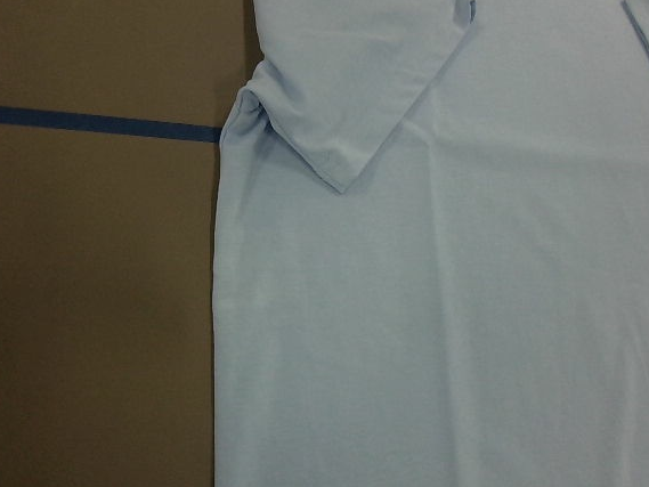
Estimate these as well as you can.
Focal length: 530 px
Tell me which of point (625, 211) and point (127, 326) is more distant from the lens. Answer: point (625, 211)
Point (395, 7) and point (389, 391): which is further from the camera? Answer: point (395, 7)
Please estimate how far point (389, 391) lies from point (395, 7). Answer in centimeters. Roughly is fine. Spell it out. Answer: twenty-six centimetres
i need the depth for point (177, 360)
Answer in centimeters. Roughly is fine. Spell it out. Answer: twenty-eight centimetres
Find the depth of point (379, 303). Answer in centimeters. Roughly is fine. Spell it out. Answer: thirty-one centimetres
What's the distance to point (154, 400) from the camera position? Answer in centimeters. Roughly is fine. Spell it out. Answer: twenty-seven centimetres
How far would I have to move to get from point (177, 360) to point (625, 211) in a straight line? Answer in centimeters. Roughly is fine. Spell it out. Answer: thirty-two centimetres
